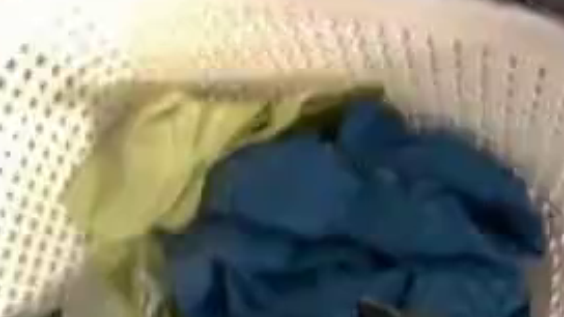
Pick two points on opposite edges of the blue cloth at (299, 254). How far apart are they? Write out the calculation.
Real size ≈ 23.3 cm
Opposite edges: (173, 294), (524, 185)
Size in the image = √((524 - 173)² + (294 - 185)²) = 368 px
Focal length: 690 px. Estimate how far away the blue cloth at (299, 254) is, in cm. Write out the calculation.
Depth = focal length × real size / size in the image = 690 × 23.3 / 368 = 43.7 cm
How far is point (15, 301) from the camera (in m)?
0.498
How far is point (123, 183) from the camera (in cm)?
50.6
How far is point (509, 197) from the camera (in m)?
0.415
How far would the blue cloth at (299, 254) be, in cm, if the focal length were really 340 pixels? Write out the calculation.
Depth = focal length × real size / size in the image = 340 × 23.3 / 368 = 21.5 cm
